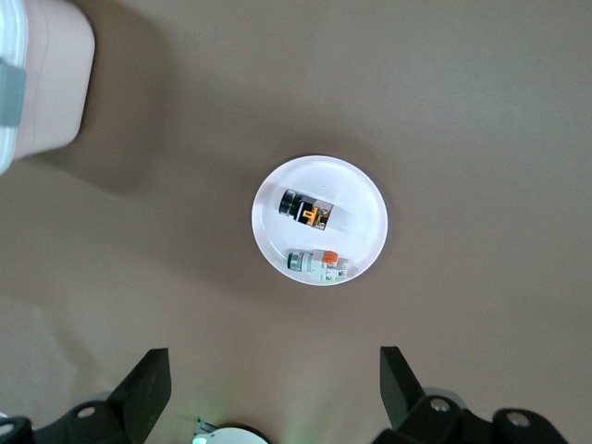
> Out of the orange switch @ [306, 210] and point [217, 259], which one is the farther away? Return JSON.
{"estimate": "point [217, 259]"}
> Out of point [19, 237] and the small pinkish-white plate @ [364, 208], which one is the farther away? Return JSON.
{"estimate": "point [19, 237]"}
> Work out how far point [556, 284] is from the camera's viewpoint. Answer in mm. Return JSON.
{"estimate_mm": 469}
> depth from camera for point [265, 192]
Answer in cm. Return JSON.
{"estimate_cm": 49.3}
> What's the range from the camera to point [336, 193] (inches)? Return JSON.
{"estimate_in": 18.8}
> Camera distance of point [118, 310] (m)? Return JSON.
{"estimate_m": 0.626}
